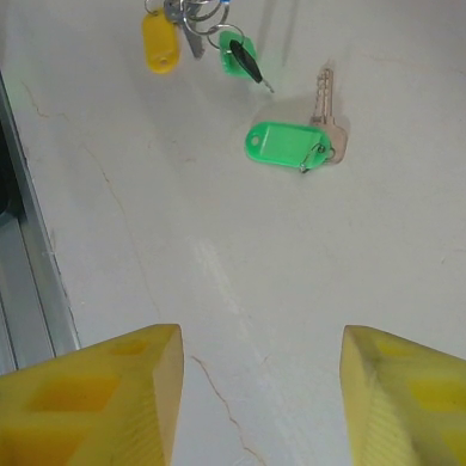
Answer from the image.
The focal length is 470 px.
Input: Tell me whether the yellow key @ [160, 42] is left or right of the green key @ [296, 146] in the image.
Output: left
Input: To reach the yellow key @ [160, 42] in this image, which way should the green key @ [296, 146] go vertically?
Output: up
